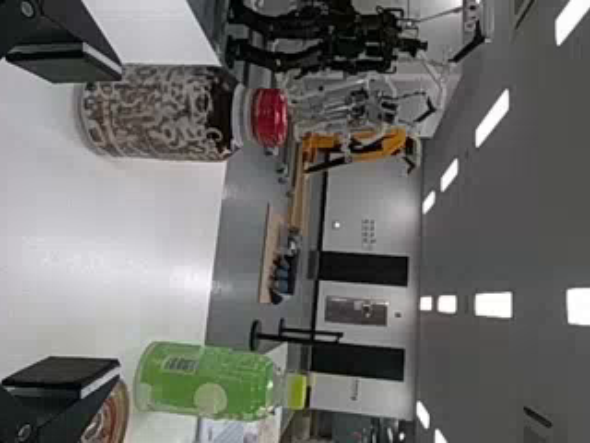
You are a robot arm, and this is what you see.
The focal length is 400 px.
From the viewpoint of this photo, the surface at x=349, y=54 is 261 cm away.
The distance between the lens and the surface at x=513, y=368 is 408 cm.
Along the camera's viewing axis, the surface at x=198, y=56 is 46 cm out.
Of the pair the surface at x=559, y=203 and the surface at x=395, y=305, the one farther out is the surface at x=395, y=305.
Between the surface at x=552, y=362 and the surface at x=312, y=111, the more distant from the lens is the surface at x=312, y=111.
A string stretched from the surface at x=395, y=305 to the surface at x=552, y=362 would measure 712 cm.
